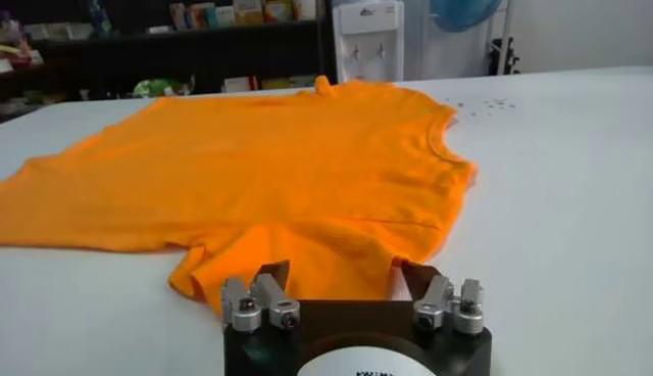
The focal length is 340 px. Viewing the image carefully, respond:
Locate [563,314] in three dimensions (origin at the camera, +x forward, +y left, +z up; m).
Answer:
(0.193, -0.134, -0.070)

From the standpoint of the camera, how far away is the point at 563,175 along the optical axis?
12.40 inches

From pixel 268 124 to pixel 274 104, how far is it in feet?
0.297

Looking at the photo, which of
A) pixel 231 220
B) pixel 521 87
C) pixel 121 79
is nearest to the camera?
pixel 231 220

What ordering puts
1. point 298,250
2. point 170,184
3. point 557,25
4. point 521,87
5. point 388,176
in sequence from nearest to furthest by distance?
1. point 298,250
2. point 388,176
3. point 170,184
4. point 521,87
5. point 557,25

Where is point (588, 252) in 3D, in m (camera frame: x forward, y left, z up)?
(0.230, -0.177, -0.042)

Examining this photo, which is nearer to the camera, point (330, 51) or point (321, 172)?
point (321, 172)

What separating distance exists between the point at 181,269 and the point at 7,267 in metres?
0.163

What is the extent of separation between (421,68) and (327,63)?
0.503 metres

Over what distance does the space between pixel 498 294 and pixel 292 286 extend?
0.437 ft

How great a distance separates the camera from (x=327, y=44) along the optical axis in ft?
5.351

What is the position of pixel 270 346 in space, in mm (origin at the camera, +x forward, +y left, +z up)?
(136, 24, -62)

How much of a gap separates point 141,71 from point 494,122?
214.9cm

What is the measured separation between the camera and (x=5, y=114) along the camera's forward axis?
201.9 cm

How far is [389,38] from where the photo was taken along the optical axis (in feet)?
4.676

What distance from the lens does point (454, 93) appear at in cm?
54.8

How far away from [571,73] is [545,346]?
583 mm

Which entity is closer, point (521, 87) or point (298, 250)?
point (298, 250)

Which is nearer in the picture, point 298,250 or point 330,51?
point 298,250

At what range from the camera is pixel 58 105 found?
2.460 ft

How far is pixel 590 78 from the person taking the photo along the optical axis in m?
0.551

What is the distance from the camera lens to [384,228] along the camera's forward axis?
0.270 meters

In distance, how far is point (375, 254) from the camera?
0.229 meters
